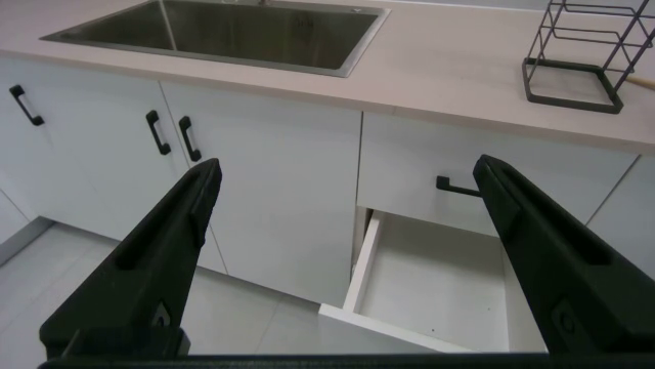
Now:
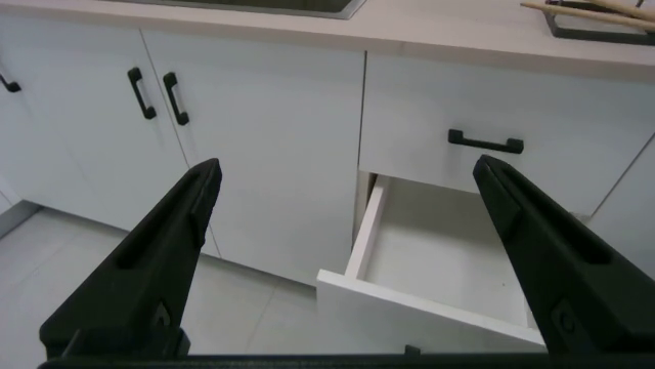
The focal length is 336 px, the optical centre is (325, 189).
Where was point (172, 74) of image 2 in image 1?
[187, 118]
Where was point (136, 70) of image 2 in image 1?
[154, 113]
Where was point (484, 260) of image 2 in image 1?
[471, 285]
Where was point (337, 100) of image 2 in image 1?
[337, 148]
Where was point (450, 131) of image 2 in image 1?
[438, 177]
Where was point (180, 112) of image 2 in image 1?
[193, 149]
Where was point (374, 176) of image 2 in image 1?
[370, 211]
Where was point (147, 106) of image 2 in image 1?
[163, 143]
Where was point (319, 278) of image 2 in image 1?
[321, 312]
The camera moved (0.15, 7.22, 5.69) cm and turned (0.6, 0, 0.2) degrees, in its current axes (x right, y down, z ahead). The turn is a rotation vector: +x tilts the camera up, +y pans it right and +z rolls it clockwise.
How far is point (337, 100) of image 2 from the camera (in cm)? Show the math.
In image 1: (337, 148)
Lens distortion: small
Without the rotation = (337, 148) rotated by (-0.6, 0, -0.2) degrees = (337, 152)
Shift in y = 152 − 100 = 52 px
Pixels from centre = 152 − 189 = -37 px
Depth = (focal length × move down − pixels from centre × move ahead) / shift = (336 × 7.22 − (-37) × 5.69) / 52 = (2425.92 − (-210.53)) / 52 = 2636.45 / 52 = 50.7 cm
